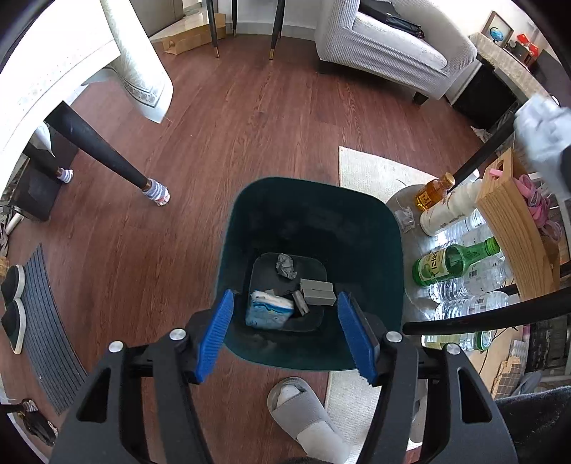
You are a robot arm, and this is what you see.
Of the surface at [178, 245] and the surface at [432, 131], nearest the camera position is the surface at [178, 245].
The estimated depth of the surface at [308, 400] from the camera is 38 cm.
Of the surface at [302, 80] and the surface at [301, 269], the one farther from the camera is the surface at [302, 80].
Relative to the camera, the surface at [143, 265] sits at a depth of 48 cm.
